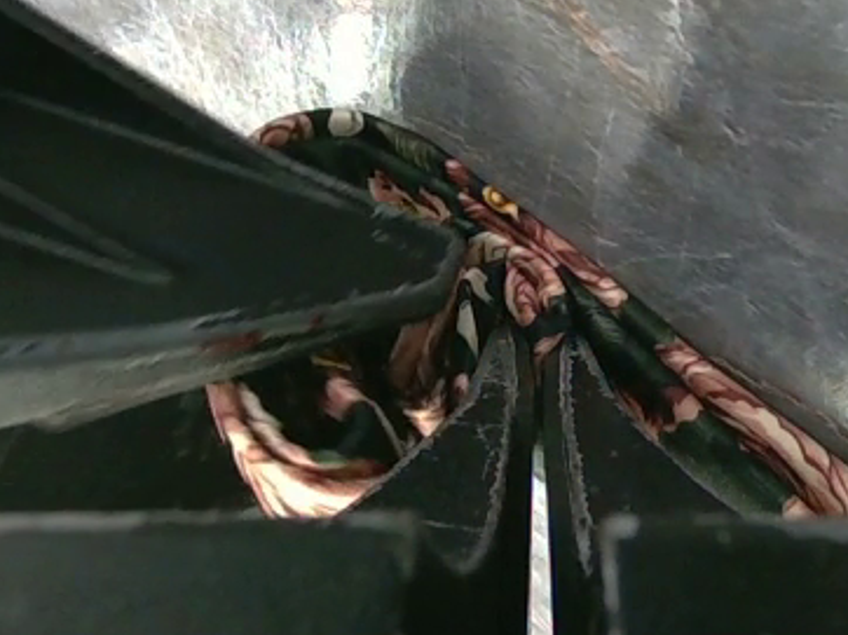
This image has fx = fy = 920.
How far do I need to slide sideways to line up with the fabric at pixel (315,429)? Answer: It comes to 0.035 m to the left.
